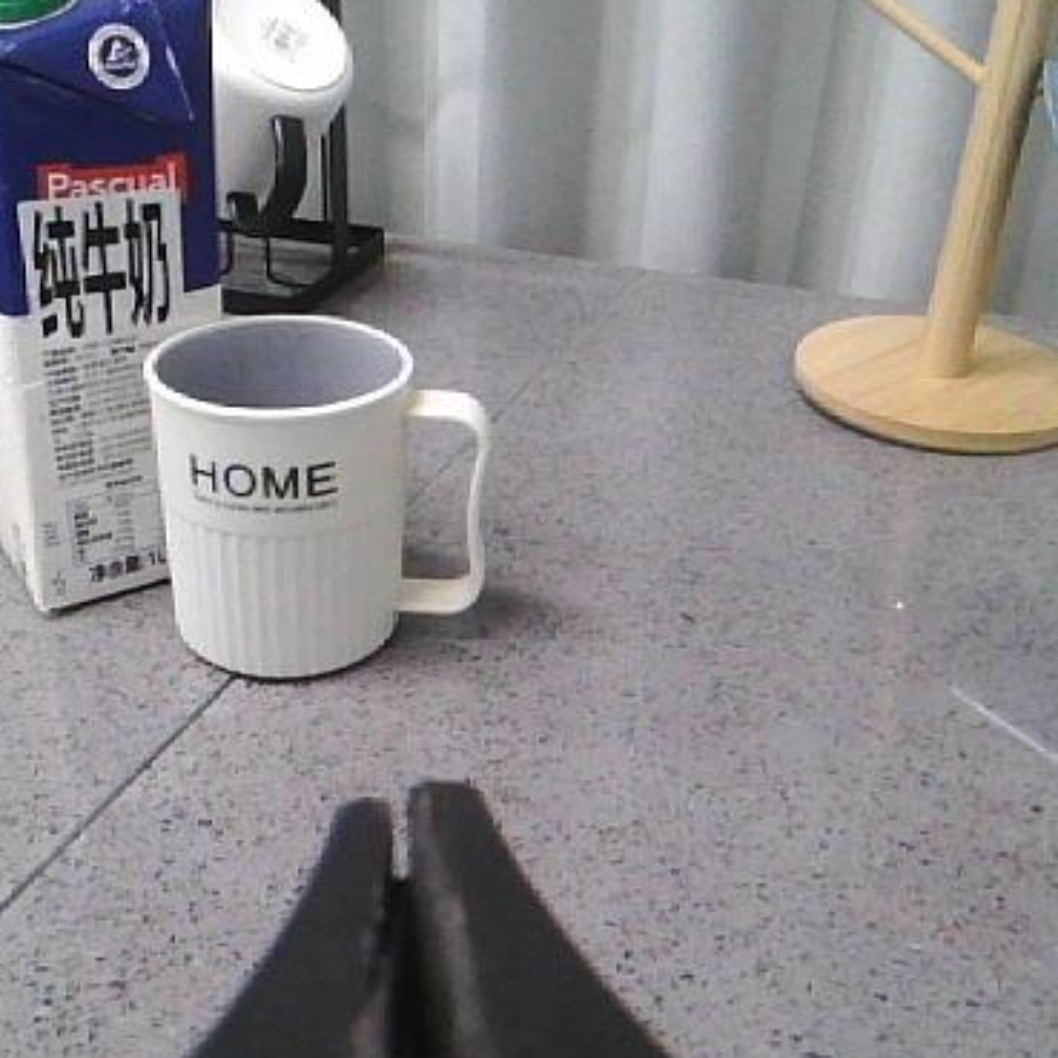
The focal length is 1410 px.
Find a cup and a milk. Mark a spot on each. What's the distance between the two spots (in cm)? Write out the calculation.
Cup: pixel (288, 506), depth ≈ 41.9 cm
Milk: pixel (73, 291), depth ≈ 43.6 cm
Gap in the image plane ≈ 9.5 cm
Depth gap = 43.6 - 41.9 = 1.7 cm
Straight-line distance = √(gap in the image plane² + depth gap²) = √(9.5² + 1.7²) = 9.7 cm
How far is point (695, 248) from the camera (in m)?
0.821
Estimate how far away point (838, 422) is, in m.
0.630
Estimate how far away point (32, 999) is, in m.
0.340
